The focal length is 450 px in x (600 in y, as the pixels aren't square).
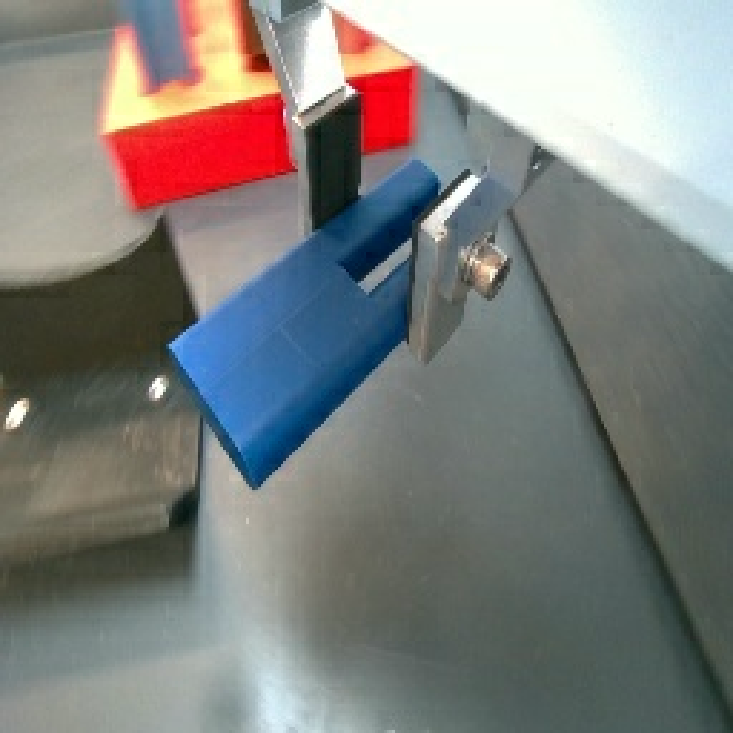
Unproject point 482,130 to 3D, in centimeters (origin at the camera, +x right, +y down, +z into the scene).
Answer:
(2.9, -4.2, 10.4)

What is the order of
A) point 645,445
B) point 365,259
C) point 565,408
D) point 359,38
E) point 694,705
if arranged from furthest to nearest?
point 359,38, point 565,408, point 645,445, point 694,705, point 365,259

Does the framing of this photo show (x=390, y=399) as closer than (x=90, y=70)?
Yes

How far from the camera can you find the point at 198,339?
0.119m

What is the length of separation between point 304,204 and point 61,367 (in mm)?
196

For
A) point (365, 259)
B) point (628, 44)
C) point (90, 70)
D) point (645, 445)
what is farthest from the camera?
point (90, 70)

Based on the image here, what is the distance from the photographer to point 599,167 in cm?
6.1

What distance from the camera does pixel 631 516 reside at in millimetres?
207

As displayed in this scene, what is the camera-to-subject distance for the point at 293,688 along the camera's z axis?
0.588 feet

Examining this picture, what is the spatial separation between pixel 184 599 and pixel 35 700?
62mm

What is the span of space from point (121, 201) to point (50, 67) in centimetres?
24.8

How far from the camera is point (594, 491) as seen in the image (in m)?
0.214

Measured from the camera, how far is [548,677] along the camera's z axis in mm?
177

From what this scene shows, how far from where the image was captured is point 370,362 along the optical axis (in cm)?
12.6

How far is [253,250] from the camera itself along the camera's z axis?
1.029ft

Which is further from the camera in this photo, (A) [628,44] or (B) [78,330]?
(B) [78,330]

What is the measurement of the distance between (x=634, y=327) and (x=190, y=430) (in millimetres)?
230

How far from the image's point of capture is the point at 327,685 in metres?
0.179

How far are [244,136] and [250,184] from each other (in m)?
0.029

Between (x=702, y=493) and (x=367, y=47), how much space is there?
0.312 m

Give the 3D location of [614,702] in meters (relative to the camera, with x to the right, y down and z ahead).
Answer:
(0.099, 0.098, 0.171)

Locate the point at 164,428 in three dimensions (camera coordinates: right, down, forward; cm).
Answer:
(-10.2, 2.4, 23.5)

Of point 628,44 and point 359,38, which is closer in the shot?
point 628,44
